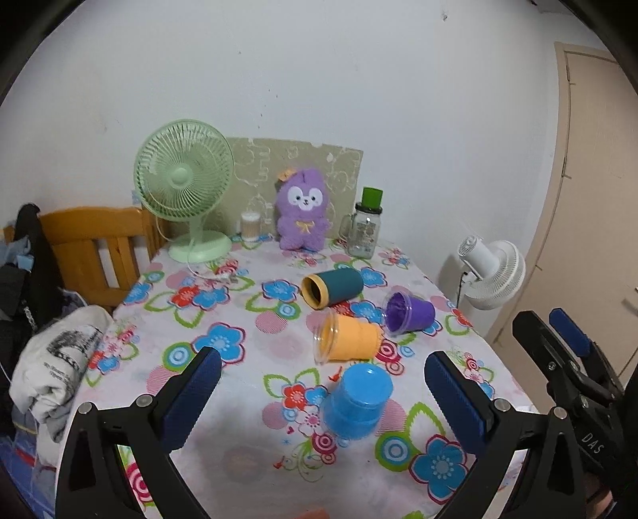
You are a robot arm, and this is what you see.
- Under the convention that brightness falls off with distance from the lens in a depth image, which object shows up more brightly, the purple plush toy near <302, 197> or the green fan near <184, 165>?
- The green fan
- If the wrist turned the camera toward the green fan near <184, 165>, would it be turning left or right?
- Left
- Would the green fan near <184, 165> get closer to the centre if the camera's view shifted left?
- Yes
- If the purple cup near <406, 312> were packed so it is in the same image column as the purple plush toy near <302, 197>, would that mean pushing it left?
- Yes
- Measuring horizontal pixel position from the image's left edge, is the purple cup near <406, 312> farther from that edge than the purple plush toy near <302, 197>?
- Yes
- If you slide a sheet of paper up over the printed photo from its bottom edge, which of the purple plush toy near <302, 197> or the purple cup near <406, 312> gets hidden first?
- The purple cup
